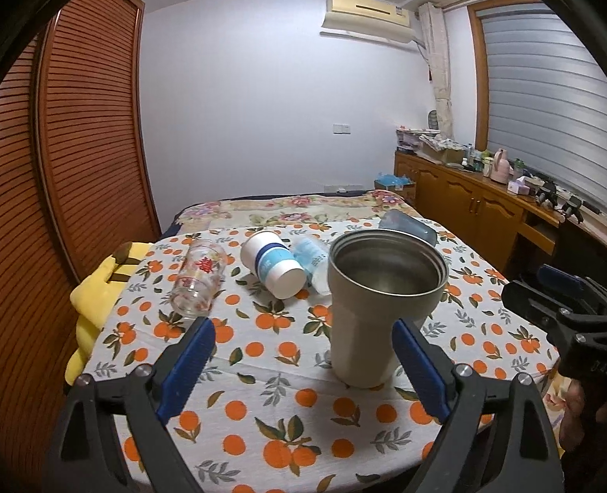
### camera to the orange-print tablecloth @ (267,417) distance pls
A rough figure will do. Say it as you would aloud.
seventeen centimetres

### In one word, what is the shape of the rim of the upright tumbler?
Round

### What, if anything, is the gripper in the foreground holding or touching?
The gripper appears to be touching or about to grasp a beige metal tumbler.

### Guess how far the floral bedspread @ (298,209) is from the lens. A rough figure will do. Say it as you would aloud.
one hundred thirty-five centimetres

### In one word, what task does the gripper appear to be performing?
Grasping

